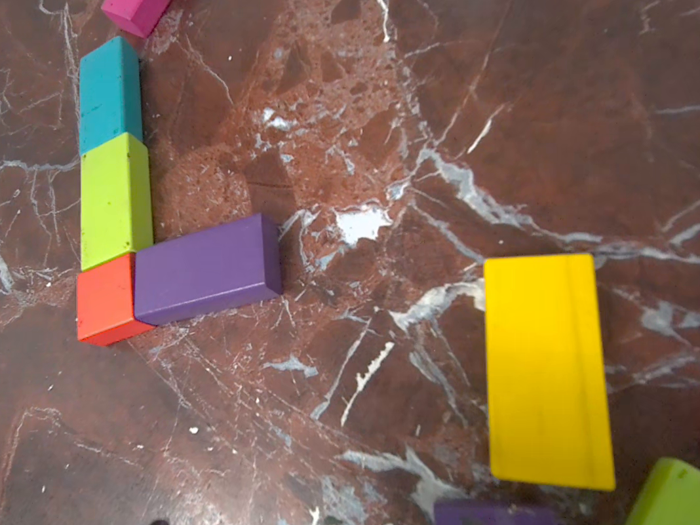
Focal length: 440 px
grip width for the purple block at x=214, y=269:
31 mm
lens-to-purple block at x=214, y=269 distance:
172 mm
